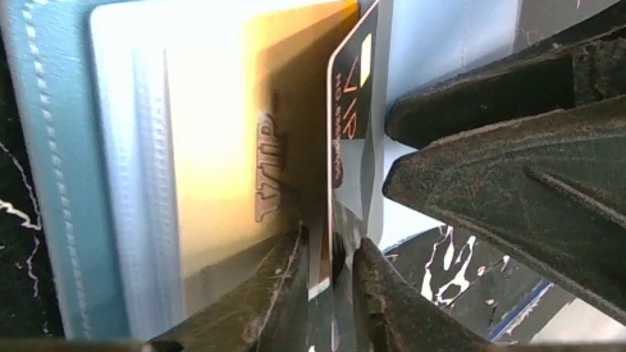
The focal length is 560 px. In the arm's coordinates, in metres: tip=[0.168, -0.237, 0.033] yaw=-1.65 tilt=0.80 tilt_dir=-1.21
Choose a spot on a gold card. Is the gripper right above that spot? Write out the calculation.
Gold card: at (248, 77)
Going straight down, the gripper lands at: (321, 237)
Offset right in the picture ~ -0.014 m
Offset up in the picture ~ 0.047 m
Picture right, in the arm's axes = (cos(yaw), sin(yaw)) = (cos(-1.65), sin(-1.65)) = (-0.079, -0.997)
Picture up, in the arm's axes = (-sin(yaw), cos(yaw)) = (0.997, -0.079)
Move = offset right * picture right + offset up * picture up = -0.014 * (-0.079, -0.997) + 0.047 * (0.997, -0.079) = (0.048, 0.010) m
Goal = tip + move = (0.168, -0.237) + (0.048, 0.010) = (0.216, -0.227) m
Distance to move = sqrt(0.048**2 + 0.010**2) = 0.049 m
Lined up (within 0.02 m)? 0.049 >= 0.02, so no
